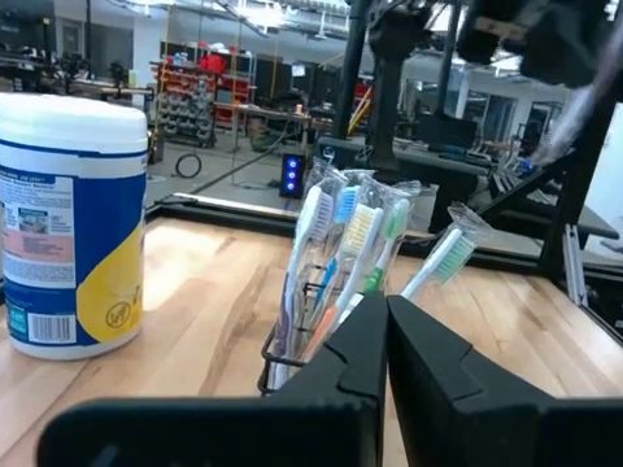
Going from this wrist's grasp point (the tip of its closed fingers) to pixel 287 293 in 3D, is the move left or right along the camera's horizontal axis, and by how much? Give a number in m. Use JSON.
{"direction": "left", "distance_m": 0.034}

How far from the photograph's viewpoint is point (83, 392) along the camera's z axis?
0.343 meters

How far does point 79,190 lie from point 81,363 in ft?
0.495

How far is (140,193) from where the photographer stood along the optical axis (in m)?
0.381

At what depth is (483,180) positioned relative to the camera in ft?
3.603

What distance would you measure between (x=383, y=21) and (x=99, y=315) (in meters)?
0.586

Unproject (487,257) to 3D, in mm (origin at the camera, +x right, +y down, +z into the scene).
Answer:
(321, 44, 741)

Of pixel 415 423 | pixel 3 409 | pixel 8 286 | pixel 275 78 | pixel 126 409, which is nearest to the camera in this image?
pixel 126 409

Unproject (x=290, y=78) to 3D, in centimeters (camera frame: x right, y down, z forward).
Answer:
(-21.4, -163.6, 448.3)

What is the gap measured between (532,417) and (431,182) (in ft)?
3.520

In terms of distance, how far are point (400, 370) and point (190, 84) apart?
15.532ft

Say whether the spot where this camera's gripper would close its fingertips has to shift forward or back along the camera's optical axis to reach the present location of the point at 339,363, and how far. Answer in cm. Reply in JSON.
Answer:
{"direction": "back", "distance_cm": 4.1}

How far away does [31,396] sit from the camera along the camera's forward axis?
33.4 centimetres

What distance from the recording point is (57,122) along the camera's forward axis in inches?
12.53

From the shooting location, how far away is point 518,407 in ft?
0.134

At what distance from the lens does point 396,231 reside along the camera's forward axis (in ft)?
0.855

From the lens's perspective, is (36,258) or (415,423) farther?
(36,258)

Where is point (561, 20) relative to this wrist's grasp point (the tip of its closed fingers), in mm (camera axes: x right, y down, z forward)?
(167, -180, 190)

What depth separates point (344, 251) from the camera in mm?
250

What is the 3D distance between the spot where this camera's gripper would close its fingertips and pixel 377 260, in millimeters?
149

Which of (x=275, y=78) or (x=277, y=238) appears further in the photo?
(x=275, y=78)

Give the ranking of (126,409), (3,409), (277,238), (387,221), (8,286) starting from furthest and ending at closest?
(277,238), (8,286), (3,409), (387,221), (126,409)

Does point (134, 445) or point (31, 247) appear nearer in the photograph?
point (134, 445)

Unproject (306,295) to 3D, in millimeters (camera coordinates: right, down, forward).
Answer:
(-2, 39, 269)

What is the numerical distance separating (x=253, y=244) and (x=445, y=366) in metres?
0.647

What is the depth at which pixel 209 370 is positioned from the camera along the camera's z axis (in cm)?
38.9

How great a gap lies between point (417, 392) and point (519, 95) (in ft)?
15.606
